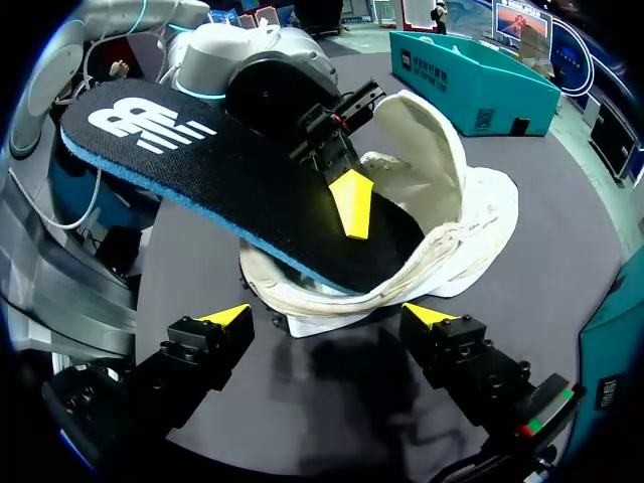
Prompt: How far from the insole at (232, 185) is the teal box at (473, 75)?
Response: Roughly 35.5cm

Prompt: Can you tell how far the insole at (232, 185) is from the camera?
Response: Roughly 8.0cm

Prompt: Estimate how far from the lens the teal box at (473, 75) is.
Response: Roughly 19.6cm

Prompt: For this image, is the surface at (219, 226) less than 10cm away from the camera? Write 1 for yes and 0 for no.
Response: 0

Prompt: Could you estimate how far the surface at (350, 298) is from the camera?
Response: Roughly 11.9cm

